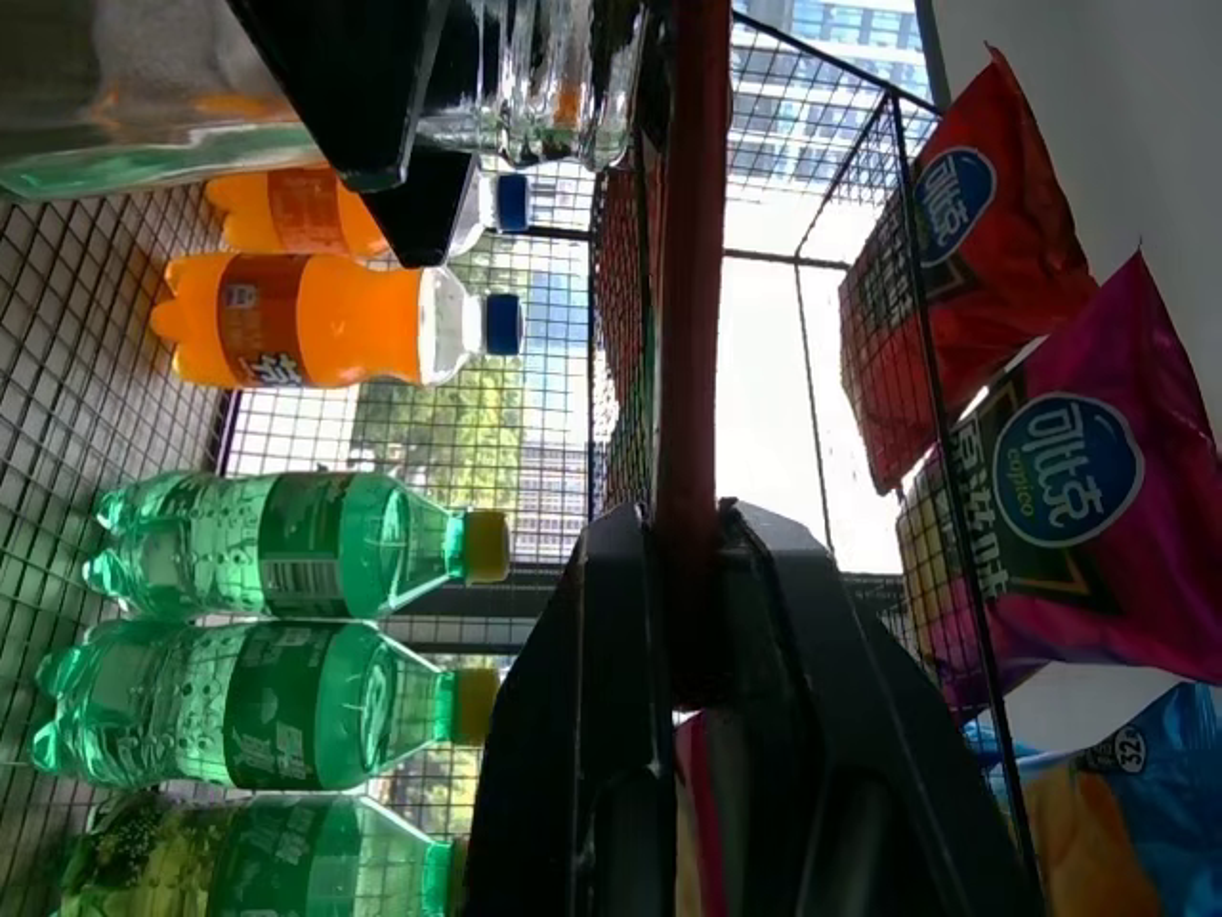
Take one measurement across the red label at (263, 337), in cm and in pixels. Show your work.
True size ≈ 5.6 cm
Edges: (262, 256), (264, 386)
Size in the image = √((264 - 262)² + (386 - 256)²) = 130 px
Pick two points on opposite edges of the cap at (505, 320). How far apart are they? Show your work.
True size ≈ 2.9 cm
Edges: (505, 293), (505, 356)
Size in the image = 356 - 293 = 63 px
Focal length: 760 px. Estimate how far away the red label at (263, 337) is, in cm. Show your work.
Depth = focal length · true size / size in the image = 760 · 5.6 / 130 = 32.7 cm
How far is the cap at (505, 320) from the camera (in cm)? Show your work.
Depth = focal length · true size / size in the image = 760 · 2.9 / 63 = 35.0 cm
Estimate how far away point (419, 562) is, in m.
0.299
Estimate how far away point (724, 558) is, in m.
0.083
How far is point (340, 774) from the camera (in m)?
0.263
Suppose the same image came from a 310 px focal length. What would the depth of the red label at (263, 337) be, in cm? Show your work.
Depth = focal length · true size / size in the image = 310 · 5.6 / 130 = 13.4 cm
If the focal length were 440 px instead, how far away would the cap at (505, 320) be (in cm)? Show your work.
Depth = focal length · true size / size in the image = 440 · 2.9 / 63 = 20.3 cm
